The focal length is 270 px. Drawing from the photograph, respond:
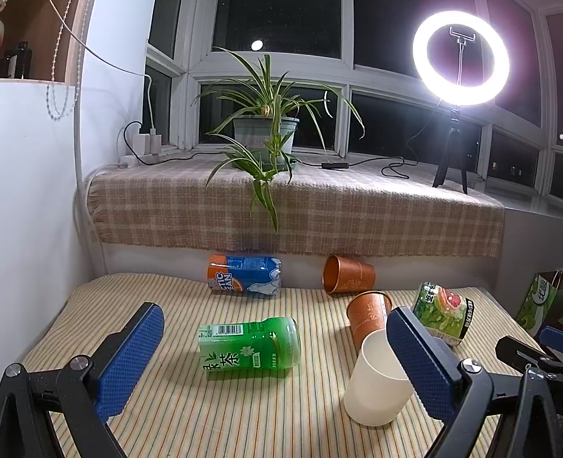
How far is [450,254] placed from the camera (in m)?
0.52

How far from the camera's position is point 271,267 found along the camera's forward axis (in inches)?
17.50

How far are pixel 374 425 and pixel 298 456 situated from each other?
0.290 feet

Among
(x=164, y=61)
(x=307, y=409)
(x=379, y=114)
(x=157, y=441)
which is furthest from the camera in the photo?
(x=379, y=114)

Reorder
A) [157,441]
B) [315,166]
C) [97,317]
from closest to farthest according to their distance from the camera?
[157,441]
[97,317]
[315,166]

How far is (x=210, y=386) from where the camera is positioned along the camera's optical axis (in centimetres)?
27.5

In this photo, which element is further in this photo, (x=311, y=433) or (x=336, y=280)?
(x=336, y=280)

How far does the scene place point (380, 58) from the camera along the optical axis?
1.04m

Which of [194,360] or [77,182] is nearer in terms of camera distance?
[194,360]

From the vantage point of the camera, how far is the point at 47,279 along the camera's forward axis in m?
0.34

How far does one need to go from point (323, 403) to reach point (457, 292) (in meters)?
0.42

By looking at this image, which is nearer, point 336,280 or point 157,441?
point 157,441

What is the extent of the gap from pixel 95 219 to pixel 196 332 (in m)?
0.32

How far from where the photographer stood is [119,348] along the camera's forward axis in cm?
7.2

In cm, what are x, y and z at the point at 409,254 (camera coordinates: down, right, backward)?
(5.3, 26.5, -51.4)

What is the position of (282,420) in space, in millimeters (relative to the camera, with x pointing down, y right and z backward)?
(206, 3, -238)

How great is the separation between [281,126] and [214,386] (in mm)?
487

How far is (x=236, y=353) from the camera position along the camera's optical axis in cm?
28.0

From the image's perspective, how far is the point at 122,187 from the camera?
441mm

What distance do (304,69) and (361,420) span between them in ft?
4.01

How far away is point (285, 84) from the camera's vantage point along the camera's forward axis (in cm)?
108.4

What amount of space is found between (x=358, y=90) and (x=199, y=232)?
101.7 cm

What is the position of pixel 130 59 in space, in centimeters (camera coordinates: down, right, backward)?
(-45.4, -39.4, -53.1)
